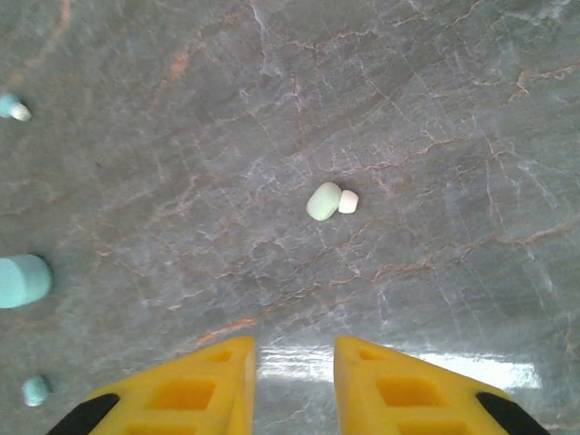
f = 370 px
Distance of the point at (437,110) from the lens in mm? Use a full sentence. The distance between the camera and the point at (437,110) comes out to 178 millimetres.
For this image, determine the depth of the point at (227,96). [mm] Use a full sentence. The distance between the lens and the point at (227,96) is 223 millimetres.
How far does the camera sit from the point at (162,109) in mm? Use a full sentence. Along the camera's viewing axis, the point at (162,109) is 244 millimetres out.
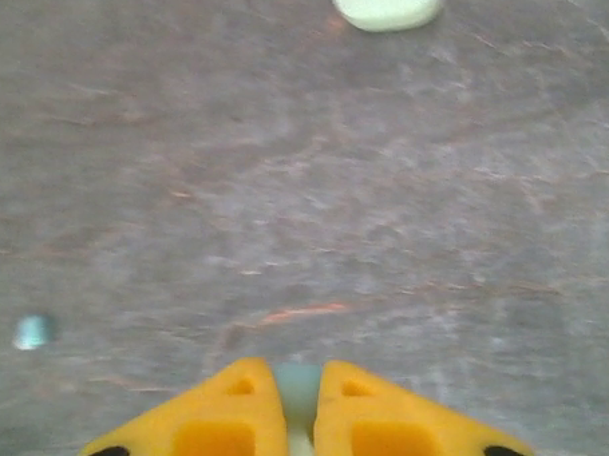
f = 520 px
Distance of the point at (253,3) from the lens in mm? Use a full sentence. The distance between the camera and the point at (253,3) comes out to 328 millimetres.
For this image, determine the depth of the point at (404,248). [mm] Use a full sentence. The distance between the lens and the point at (404,248) is 287 millimetres.
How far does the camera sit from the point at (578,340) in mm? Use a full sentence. Along the camera's viewing axis, the point at (578,340) is 255 millimetres out.
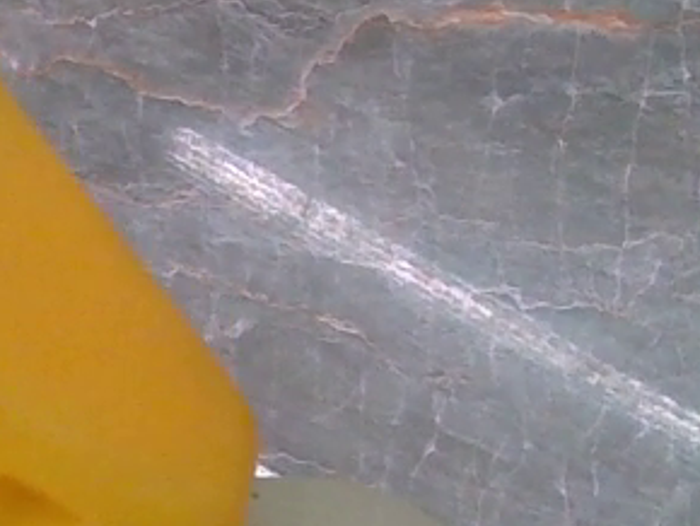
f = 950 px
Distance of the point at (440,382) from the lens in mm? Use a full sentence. The distance between the camera and the point at (440,382) comes out to 317 millimetres.
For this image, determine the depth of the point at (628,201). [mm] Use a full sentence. The distance between the lens and the point at (628,201) is 281 millimetres.
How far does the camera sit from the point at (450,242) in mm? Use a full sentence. Along the camera's viewing axis, the point at (450,242) is 302 millimetres out.
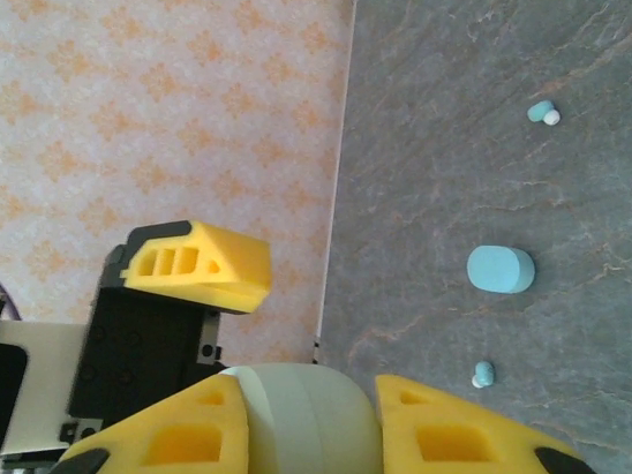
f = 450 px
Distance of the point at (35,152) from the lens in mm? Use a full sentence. The distance between the camera and the point at (35,152) comes out to 626 millimetres.
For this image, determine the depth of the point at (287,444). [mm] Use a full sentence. The distance between the lens and the point at (287,444) is 72 millimetres.
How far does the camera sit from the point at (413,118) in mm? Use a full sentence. Along the camera's viewing axis, the point at (413,118) is 559 millimetres out.
